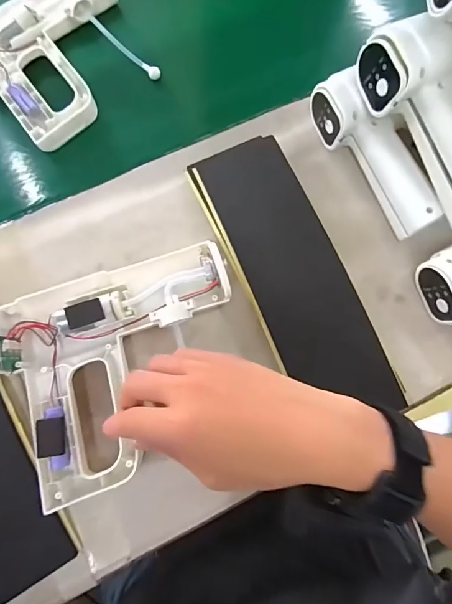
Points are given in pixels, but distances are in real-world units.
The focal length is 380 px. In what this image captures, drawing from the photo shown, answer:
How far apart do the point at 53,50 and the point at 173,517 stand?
1.679 feet

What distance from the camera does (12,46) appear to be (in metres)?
0.43

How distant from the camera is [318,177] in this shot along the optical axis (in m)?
0.41

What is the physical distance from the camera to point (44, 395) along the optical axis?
1.168 feet

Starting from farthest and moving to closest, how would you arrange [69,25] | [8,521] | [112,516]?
1. [69,25]
2. [8,521]
3. [112,516]

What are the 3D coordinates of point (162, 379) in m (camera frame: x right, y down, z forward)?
(-0.040, 0.048, 0.247)

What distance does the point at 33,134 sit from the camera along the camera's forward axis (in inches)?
15.90

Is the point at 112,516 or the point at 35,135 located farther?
the point at 35,135

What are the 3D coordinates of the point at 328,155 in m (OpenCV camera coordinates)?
(0.113, -0.163, 0.408)

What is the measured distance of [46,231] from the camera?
0.39 meters

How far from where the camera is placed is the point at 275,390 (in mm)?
245

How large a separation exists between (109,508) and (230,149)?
367 mm

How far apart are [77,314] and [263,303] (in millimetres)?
174

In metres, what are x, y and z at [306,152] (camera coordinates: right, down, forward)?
(0.089, -0.166, 0.410)

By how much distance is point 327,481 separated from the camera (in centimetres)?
23.3

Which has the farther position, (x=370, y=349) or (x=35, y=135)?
(x=35, y=135)

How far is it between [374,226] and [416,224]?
5.1 cm

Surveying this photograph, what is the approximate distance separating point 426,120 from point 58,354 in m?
0.39

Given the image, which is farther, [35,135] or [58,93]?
[58,93]

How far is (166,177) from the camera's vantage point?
0.41 metres

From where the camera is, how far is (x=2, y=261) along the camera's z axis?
15.19 inches

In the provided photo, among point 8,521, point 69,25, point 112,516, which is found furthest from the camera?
point 69,25

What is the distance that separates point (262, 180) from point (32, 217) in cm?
24.7
